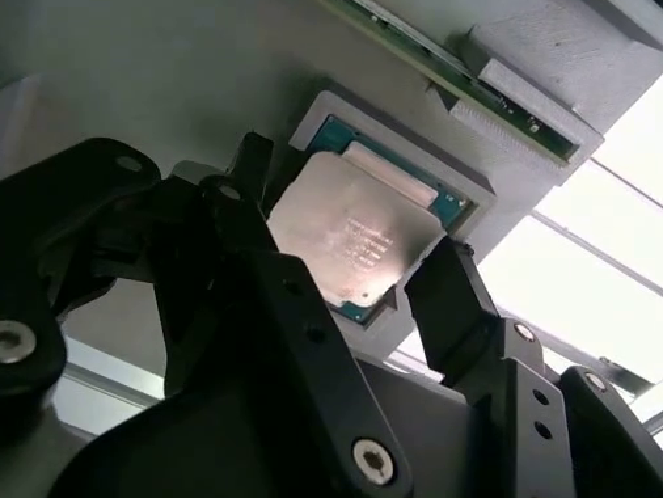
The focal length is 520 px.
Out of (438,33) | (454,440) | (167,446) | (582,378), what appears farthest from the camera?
(438,33)

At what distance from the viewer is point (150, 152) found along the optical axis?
0.150 m

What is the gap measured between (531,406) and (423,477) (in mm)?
27

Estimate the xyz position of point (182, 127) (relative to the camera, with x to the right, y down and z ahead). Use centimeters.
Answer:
(-4.2, -3.5, 14.5)

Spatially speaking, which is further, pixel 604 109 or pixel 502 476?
pixel 604 109

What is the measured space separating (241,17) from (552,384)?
4.43 inches

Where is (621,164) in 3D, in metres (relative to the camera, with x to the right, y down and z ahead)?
(0.088, -0.026, 0.157)

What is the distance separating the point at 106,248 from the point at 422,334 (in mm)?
79

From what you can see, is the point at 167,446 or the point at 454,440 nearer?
the point at 167,446

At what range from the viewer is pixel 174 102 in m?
0.142

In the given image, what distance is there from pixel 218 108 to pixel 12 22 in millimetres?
57

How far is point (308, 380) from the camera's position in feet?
0.224

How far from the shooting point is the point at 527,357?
0.109m

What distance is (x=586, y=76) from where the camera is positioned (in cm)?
13.5

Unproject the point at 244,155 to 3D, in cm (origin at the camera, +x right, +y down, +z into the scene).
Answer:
(-2.2, -2.4, 13.2)

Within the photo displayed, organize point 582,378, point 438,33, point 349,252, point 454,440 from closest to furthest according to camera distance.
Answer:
point 454,440, point 582,378, point 438,33, point 349,252

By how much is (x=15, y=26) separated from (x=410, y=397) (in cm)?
13.4

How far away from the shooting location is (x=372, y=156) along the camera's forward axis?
0.137m

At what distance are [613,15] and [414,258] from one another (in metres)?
0.077

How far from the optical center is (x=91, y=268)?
0.305 feet

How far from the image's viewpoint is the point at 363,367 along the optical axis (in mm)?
86

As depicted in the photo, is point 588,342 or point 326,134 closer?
point 326,134

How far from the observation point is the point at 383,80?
138mm
